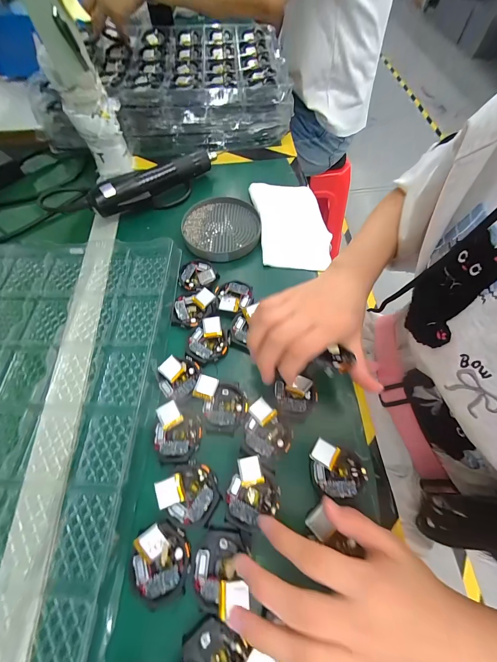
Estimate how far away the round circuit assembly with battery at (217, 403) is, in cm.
27.8
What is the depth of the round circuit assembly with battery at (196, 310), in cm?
33.5
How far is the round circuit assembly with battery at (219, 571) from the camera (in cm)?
21.9
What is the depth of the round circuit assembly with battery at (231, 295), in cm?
34.0
